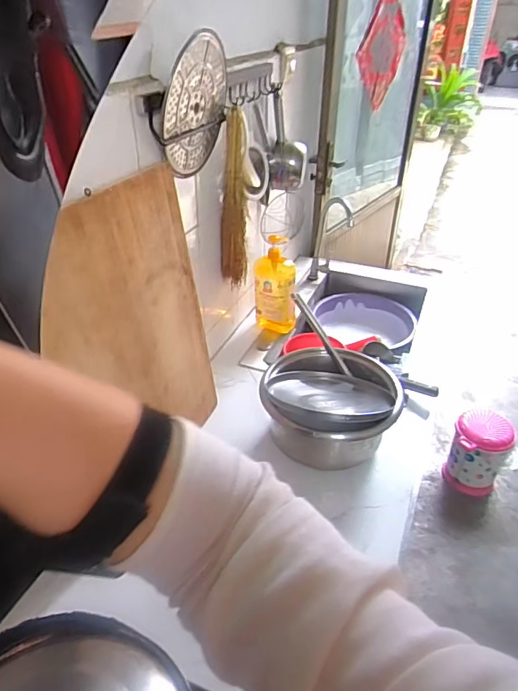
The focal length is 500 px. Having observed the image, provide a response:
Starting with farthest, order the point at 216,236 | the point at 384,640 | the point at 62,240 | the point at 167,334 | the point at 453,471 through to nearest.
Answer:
1. the point at 453,471
2. the point at 216,236
3. the point at 167,334
4. the point at 62,240
5. the point at 384,640

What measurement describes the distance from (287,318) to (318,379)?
42.0 centimetres

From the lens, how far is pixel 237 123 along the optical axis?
1.12m

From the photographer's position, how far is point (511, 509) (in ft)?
6.76

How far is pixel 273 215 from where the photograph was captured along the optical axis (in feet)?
5.02

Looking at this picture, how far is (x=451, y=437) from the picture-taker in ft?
7.23

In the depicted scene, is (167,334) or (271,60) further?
(271,60)

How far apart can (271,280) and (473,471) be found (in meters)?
1.33

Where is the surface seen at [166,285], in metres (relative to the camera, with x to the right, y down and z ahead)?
(-0.180, -0.116, 0.968)

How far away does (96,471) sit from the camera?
0.745 ft

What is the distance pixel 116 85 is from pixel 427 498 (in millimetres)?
1850

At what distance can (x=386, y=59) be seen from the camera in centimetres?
201.9

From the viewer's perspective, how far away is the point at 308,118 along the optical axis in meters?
1.81

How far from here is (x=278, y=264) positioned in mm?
1445

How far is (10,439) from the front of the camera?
0.21m

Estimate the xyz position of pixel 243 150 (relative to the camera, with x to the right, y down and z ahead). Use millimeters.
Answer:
(-38, -460, 1175)

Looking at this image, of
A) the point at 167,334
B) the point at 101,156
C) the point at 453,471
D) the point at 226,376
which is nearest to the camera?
the point at 101,156

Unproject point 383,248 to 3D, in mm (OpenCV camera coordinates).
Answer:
(677, -527, 2694)

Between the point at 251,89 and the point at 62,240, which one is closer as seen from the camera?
the point at 62,240

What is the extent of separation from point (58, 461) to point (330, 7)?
5.920 ft

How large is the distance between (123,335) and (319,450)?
1.581 feet

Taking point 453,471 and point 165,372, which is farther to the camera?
point 453,471

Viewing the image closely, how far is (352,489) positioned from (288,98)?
144.1 centimetres
